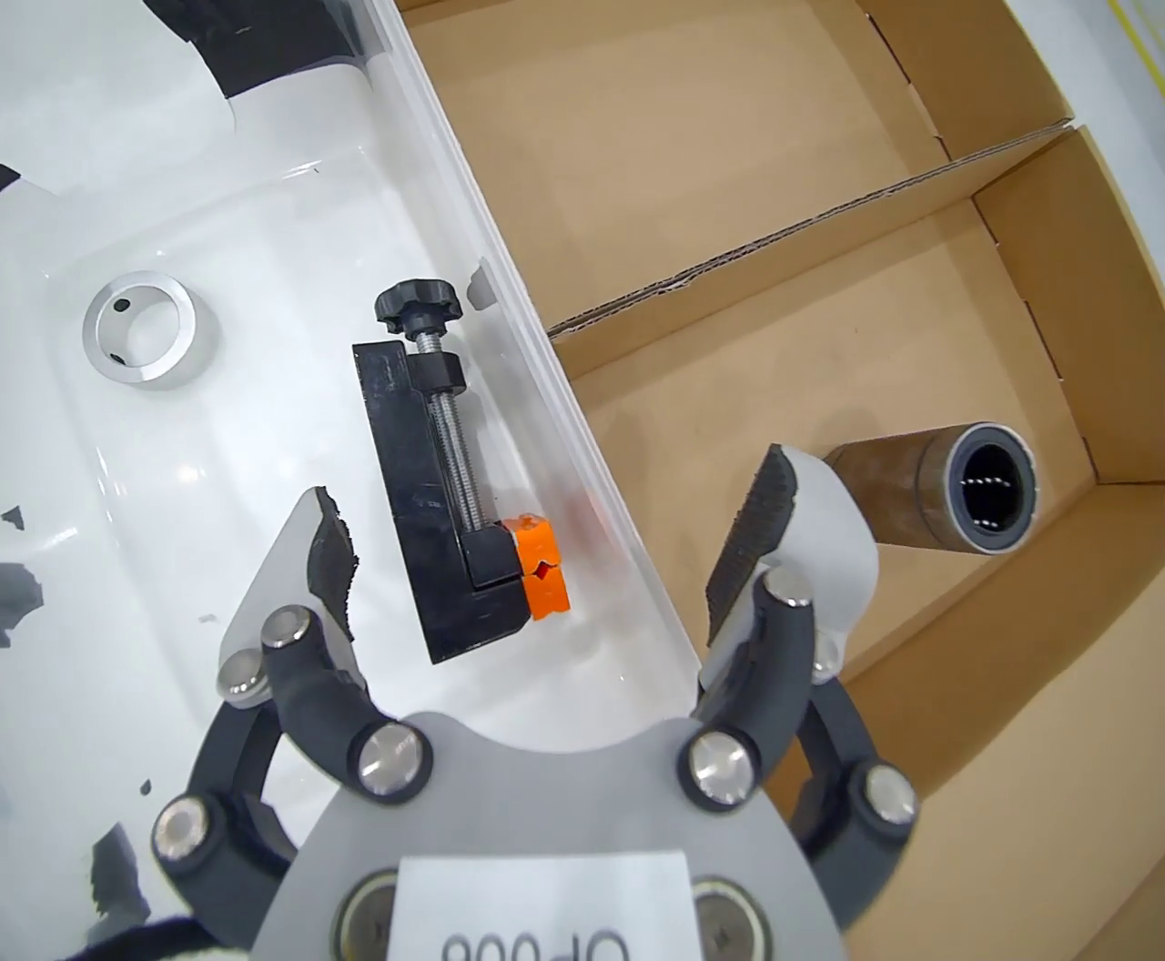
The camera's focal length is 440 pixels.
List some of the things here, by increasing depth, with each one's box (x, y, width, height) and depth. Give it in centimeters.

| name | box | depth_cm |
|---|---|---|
| black clamp | [353, 279, 178, 384] | 14.1 |
| metal cylinder tube | [826, 422, 212, 132] | 17.2 |
| silver metal ring | [82, 271, 116, 114] | 18.2 |
| white plastic tray | [0, 0, 698, 958] | 18.3 |
| brown cardboard box | [405, 0, 760, 959] | 22.6 |

